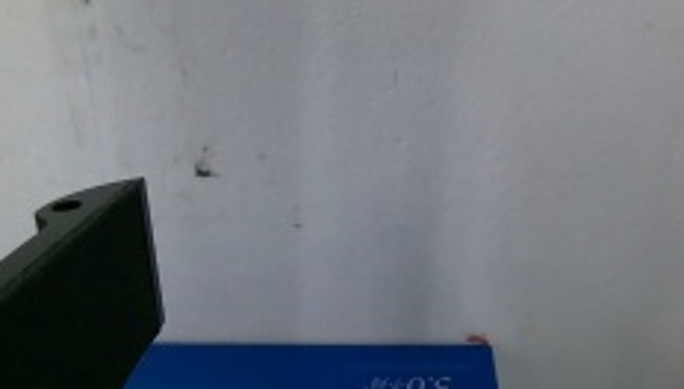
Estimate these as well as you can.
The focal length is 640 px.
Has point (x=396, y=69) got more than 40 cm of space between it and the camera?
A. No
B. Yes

A. No

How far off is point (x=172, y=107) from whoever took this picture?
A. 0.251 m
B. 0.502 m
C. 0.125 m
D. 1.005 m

A. 0.251 m

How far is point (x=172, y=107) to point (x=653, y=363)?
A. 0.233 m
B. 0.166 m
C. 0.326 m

A. 0.233 m

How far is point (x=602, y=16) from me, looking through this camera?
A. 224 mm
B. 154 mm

A. 224 mm

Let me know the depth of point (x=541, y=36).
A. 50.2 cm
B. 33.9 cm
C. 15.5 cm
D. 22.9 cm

D. 22.9 cm

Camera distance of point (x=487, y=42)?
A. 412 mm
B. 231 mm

B. 231 mm

